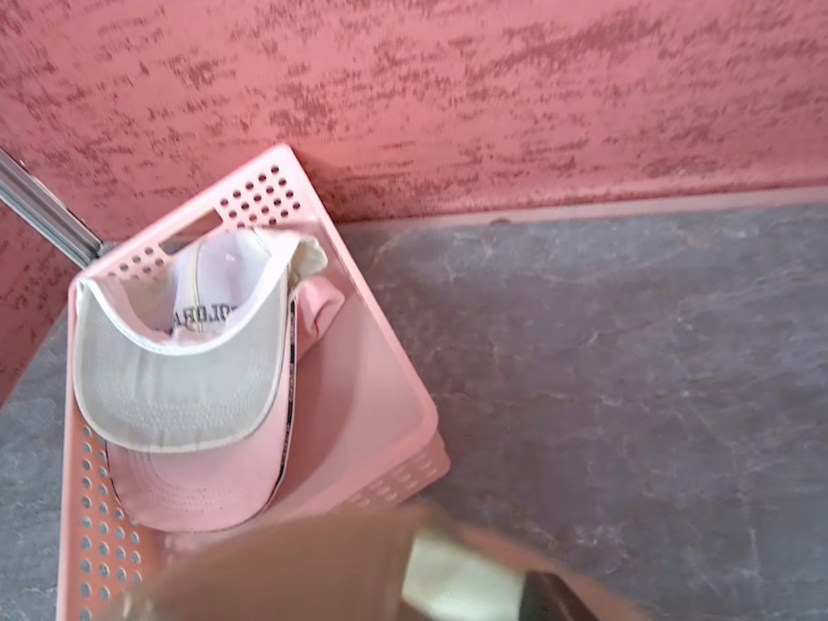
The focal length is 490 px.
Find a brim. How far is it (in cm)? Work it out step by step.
Position in the image: (164, 402)
Edges: (74, 373), (283, 364)
Span in the image = sqrt((283 - 74)^2 + (373 - 364)^2) = 209 px
True span ≈ 17.3 cm
Depth = focal length * true span / span in the image = 490 * 17.3 / 209 = 40.6 cm
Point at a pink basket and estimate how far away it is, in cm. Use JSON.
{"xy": [105, 537], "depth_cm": 34.9}
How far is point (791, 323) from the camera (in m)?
0.31
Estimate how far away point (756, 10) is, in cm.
29.6
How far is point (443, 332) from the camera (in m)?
0.40
